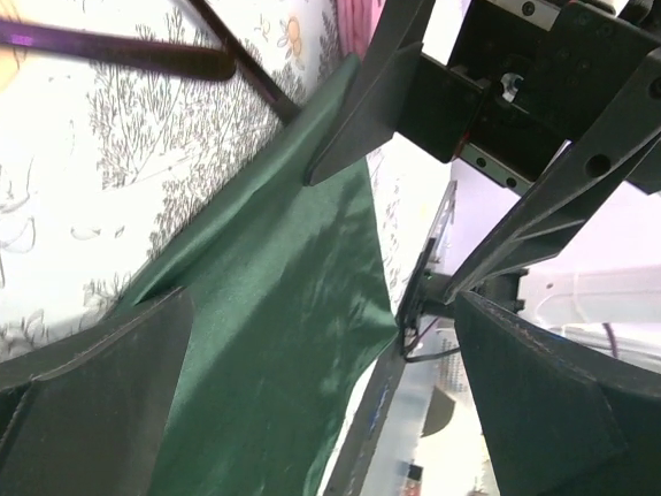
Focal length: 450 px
Which is nearer in depth, the spot at x=85, y=342 or the spot at x=92, y=282?
That would be the spot at x=85, y=342.
Check whether the spot at x=72, y=420 lies at a greater depth than the spot at x=563, y=172. Reply YES or NO.
NO
Depth estimate for the spot at x=382, y=468, please. (in centimetres) No need to be exact.
Its depth is about 59 centimetres.
Calculate the distance from the spot at x=92, y=282 to the spot at x=625, y=430. (in centimetres) No need to be exact.
Roughly 12 centimetres.
I want to know how far the spot at x=625, y=430 is from the camera. (in centimetres) No need to be exact.
I'd say 7 centimetres.
the depth at the spot at x=290, y=236? (in centimetres) No need to be exact.
Roughly 22 centimetres from the viewpoint.
